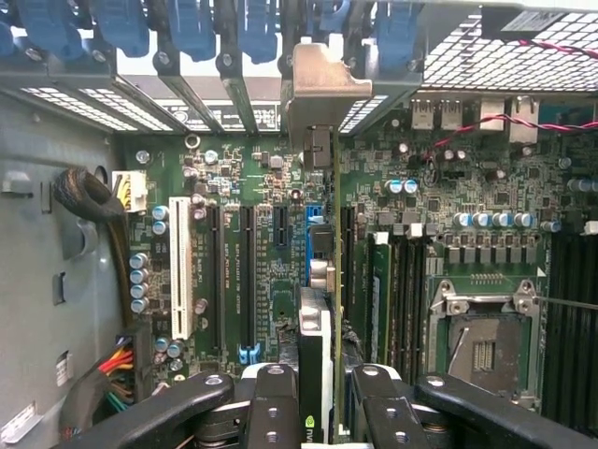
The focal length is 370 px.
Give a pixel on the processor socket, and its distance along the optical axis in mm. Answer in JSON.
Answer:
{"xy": [481, 348], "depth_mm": 245}

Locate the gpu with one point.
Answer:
(316, 351)

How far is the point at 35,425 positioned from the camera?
15.4 centimetres

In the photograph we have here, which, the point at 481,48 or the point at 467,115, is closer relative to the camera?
the point at 481,48

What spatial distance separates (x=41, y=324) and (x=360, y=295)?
0.17 m

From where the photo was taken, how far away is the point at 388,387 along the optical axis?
3.71 inches

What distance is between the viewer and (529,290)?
0.24 metres

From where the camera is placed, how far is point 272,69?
0.400ft

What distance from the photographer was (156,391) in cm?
22.9

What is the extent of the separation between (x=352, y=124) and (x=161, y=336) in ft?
0.56

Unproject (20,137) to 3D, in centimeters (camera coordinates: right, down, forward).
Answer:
(-11.0, -3.6, 14.4)

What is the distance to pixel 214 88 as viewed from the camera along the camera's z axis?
5.41 inches

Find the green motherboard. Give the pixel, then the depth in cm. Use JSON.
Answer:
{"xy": [252, 179], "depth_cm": 23.1}

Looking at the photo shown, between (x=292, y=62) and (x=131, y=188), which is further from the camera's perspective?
(x=131, y=188)

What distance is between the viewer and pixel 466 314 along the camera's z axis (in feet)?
0.79

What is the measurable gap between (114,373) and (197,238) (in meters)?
0.09

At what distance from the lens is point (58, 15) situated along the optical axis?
4.01 inches

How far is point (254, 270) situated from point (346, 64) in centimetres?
14.3

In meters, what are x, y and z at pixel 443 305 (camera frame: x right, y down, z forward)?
(0.096, 0.050, 0.241)

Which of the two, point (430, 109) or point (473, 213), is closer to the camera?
point (430, 109)
